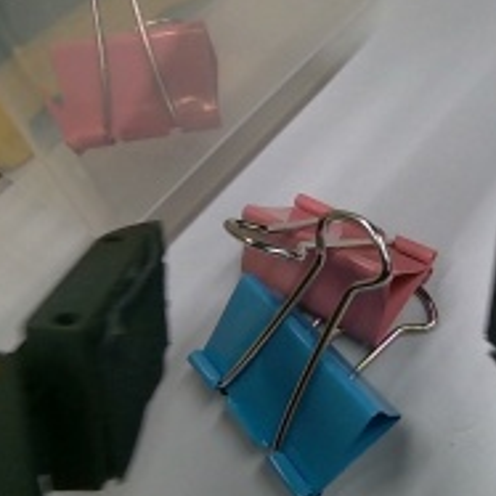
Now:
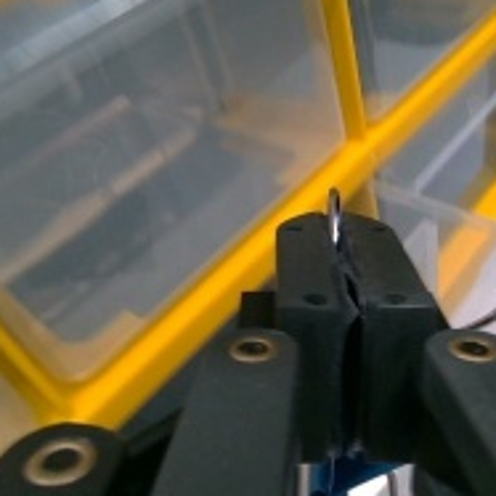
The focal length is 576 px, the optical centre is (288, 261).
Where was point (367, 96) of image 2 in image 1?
out of view
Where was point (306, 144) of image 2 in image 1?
out of view
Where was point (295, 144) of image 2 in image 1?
out of view
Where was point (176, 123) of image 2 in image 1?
out of view
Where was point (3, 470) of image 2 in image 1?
on the gripper
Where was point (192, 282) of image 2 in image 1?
out of view
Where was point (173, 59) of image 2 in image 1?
out of view
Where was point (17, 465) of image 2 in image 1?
on the gripper
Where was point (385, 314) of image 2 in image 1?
moved
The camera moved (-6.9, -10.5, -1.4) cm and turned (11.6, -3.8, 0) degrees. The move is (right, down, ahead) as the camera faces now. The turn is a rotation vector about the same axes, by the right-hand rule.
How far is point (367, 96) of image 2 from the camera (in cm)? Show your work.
In image 1: out of view, so can't triangulate
Depth by eye ≈ 18.6 cm
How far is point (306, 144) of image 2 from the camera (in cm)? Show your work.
In image 1: out of view, so can't triangulate
Depth by eye ≈ 17.2 cm
